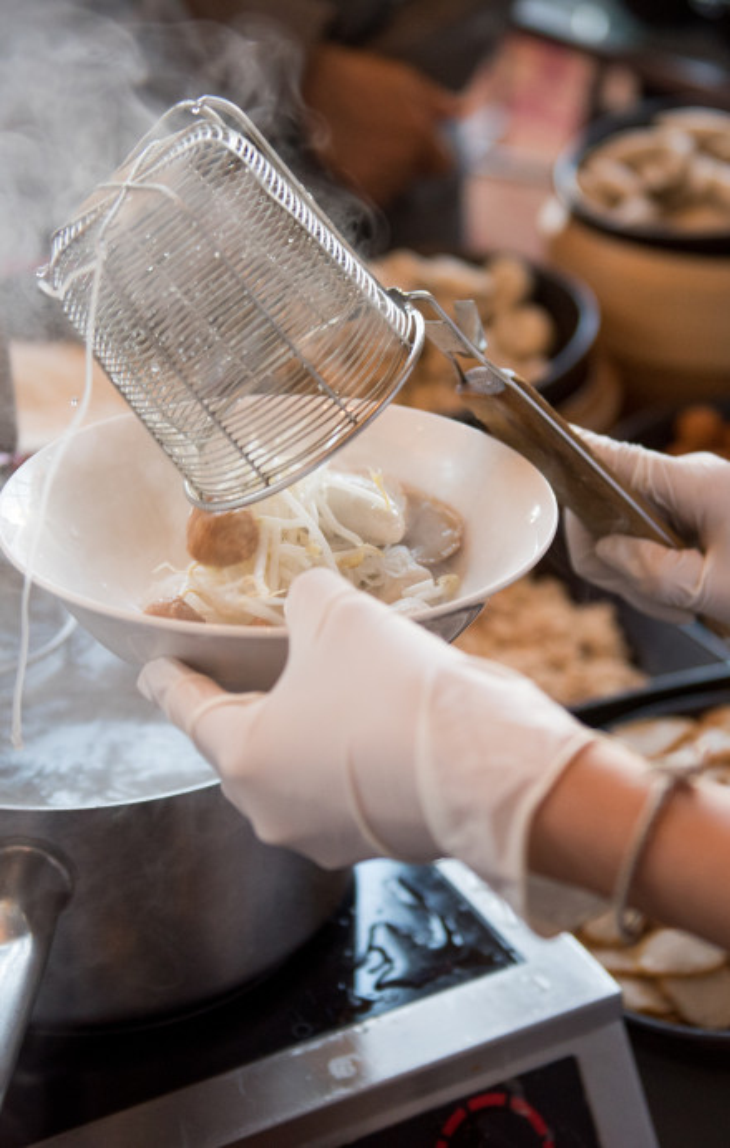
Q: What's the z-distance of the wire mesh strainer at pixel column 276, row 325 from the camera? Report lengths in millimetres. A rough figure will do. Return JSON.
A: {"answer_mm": 689}
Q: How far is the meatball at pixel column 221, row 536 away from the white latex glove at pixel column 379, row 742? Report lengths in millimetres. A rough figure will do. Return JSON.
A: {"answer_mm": 146}
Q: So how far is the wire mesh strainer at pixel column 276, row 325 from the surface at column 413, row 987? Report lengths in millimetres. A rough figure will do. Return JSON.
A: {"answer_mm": 322}
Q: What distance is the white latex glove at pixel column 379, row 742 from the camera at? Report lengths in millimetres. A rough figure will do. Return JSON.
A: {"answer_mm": 634}
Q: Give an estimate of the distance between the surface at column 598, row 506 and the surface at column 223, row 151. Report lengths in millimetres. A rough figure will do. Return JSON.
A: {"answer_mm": 258}
